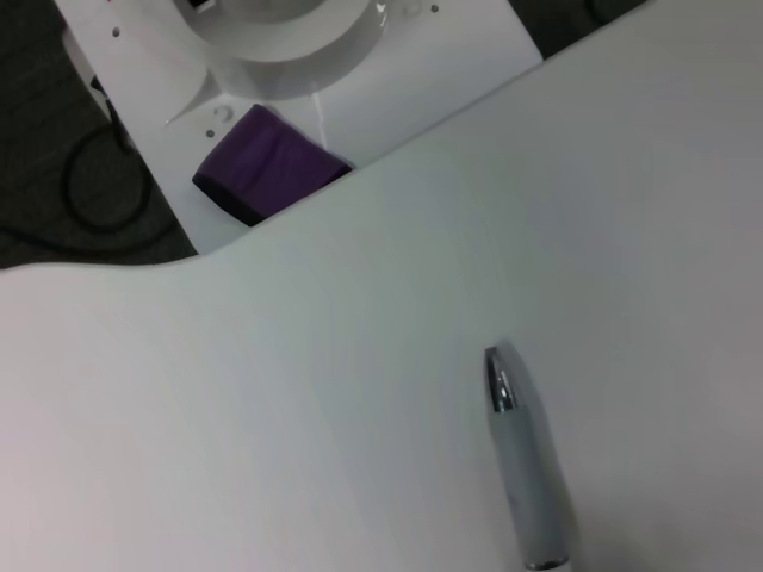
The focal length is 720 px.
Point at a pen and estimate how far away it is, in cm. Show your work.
Pixel: (526, 479)
Endpoints: (499, 467), (538, 457)
Size in the image = √((538 - 499)² + (467 - 457)²) = 40 px
True size ≈ 1.1 cm
Distance from the camera = focal length × true size / size in the image = 720 × 1.1 / 40 = 19.8 cm
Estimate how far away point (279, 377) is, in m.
0.20
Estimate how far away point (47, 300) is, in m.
0.20
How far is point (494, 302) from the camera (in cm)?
19.7
